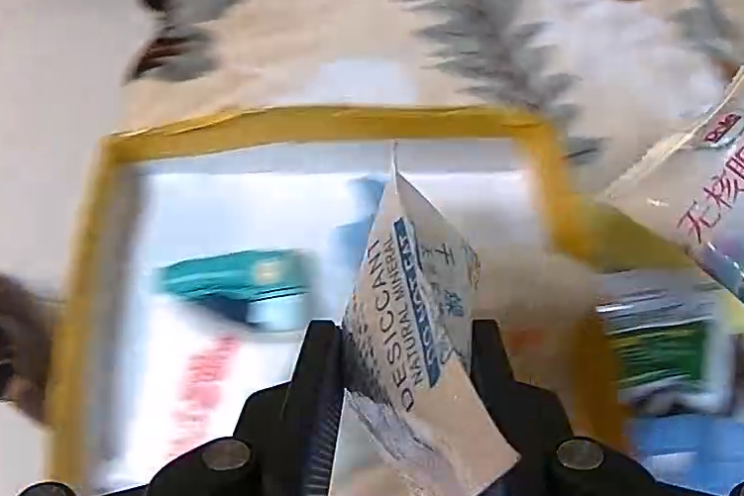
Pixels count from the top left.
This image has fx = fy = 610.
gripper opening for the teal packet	1.1 in.
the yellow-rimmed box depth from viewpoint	9.5 in.
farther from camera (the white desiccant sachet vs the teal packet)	The teal packet.
